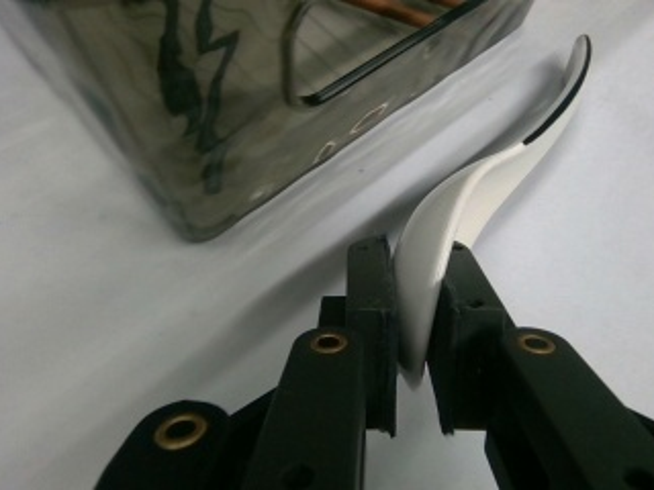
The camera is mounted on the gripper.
Query: Out of the white spoon at (505, 168) and pixel (462, 39), which is closer in?
Result: The white spoon at (505, 168).
Query: how far away is pixel (642, 323) from the camera in this shot
Result: 122 mm.
Query: How far would I have to move to get from pixel (642, 323) to the white spoon at (505, 168) in a straight line?
Result: 63 mm.
Query: How far from the camera would you say pixel (403, 393) is?
Result: 97 mm.
